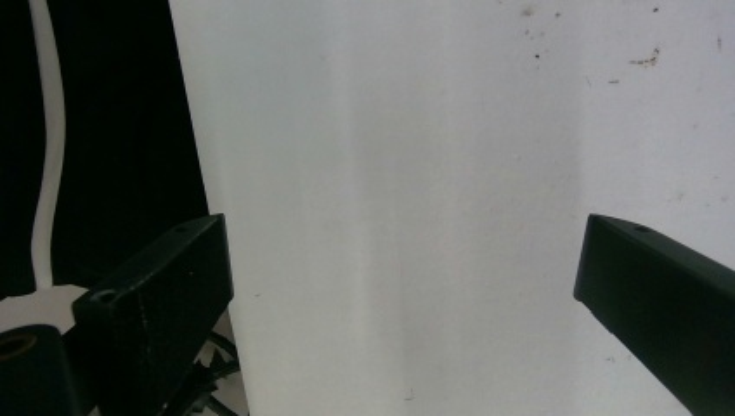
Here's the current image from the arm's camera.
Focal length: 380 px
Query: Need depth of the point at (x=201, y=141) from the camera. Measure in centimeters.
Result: Estimated at 21 cm.
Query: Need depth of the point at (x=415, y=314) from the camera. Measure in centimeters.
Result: Estimated at 22 cm.
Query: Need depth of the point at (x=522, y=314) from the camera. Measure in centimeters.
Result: Estimated at 21 cm.
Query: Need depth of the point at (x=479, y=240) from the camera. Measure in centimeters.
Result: Estimated at 21 cm.
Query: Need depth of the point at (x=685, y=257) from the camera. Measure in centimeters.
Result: Estimated at 7 cm.
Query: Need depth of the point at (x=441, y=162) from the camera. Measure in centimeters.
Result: Estimated at 20 cm.
